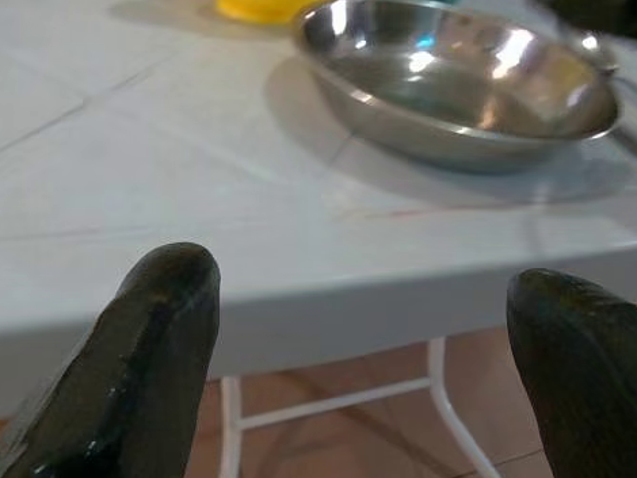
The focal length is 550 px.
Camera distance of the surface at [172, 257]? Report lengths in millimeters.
93 mm.
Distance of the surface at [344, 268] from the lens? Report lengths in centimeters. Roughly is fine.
18 cm.
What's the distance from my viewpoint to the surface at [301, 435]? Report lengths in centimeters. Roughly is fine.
90 cm.
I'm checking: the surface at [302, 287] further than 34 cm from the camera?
No.
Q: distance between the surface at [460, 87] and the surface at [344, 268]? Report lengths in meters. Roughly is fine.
0.17 m.
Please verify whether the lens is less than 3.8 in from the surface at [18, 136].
No.
